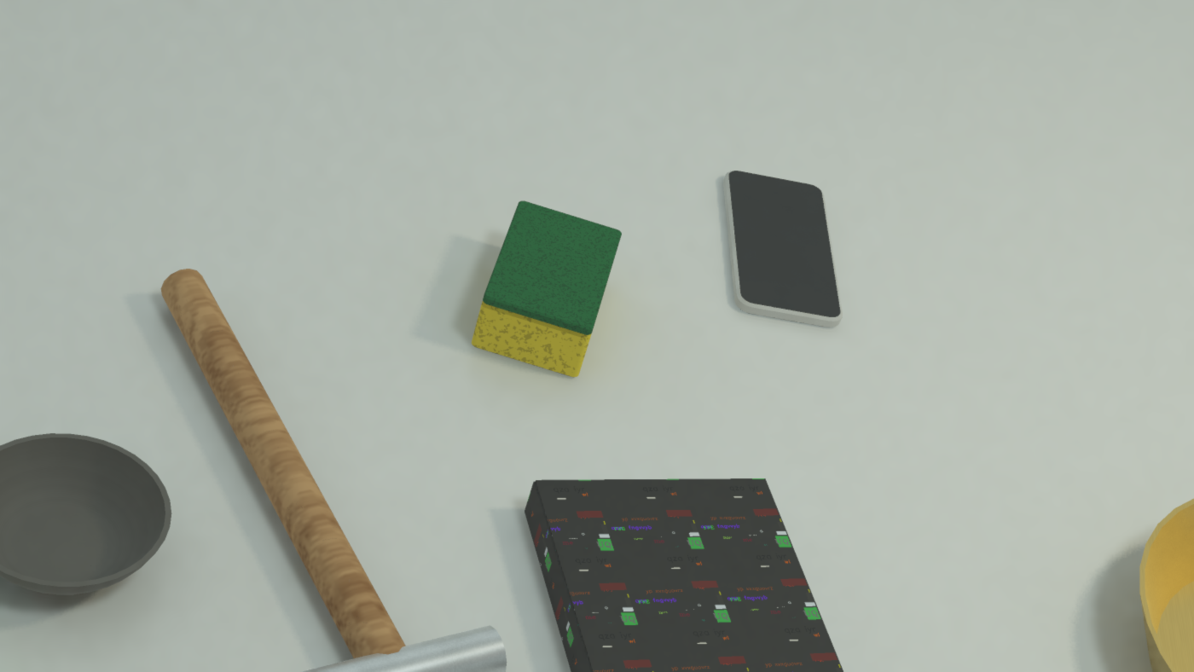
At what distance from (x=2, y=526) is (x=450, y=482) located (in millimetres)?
239

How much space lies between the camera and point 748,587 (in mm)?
1123

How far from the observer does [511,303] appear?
1.227 m

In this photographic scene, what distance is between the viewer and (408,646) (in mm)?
1037

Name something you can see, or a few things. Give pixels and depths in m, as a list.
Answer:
- bowl (77,513): 1.078 m
- sponge (547,288): 1.245 m

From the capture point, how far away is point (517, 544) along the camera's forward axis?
1.140 m

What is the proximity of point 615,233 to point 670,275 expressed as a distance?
65 millimetres

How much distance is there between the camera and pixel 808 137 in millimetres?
1506

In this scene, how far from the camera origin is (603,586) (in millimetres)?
1098

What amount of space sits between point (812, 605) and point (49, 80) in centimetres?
59.2

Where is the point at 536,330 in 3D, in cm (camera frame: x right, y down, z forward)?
(-3.5, -0.3, 123.4)

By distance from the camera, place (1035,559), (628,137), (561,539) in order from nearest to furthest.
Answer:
(561,539) < (1035,559) < (628,137)

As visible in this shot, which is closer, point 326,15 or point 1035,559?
point 1035,559

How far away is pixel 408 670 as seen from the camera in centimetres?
102.5

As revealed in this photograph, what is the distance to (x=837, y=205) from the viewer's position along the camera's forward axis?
57.12 inches

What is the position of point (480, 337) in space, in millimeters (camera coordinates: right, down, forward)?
(-68, 1, 1245)

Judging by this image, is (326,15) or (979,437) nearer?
(979,437)

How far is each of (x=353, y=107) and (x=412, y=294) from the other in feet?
0.613
